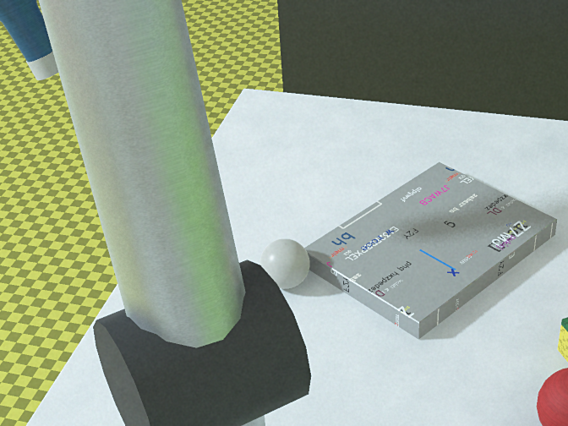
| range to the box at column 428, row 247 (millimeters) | 948 |
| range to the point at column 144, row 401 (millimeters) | 554 |
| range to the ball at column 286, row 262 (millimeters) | 912 |
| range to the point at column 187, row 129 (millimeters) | 528 |
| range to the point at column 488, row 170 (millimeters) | 1080 |
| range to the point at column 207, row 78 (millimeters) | 2830 |
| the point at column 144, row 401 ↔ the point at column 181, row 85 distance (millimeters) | 177 |
